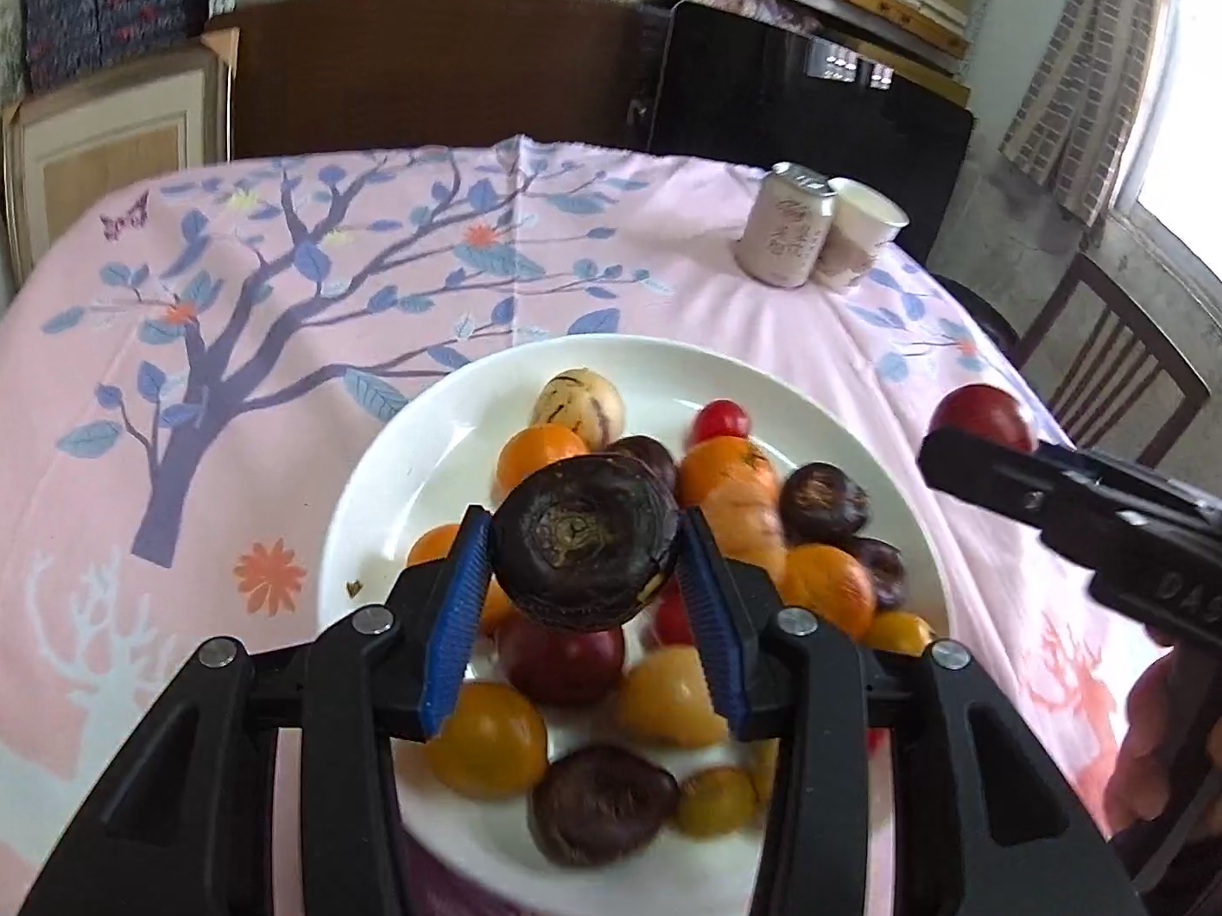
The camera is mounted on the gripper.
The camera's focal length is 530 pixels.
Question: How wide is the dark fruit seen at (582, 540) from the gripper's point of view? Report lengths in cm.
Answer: 3.8 cm

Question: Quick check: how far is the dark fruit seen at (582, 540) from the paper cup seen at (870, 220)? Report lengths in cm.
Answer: 38.6 cm

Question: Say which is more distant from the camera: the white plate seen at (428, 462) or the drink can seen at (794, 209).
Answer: the drink can

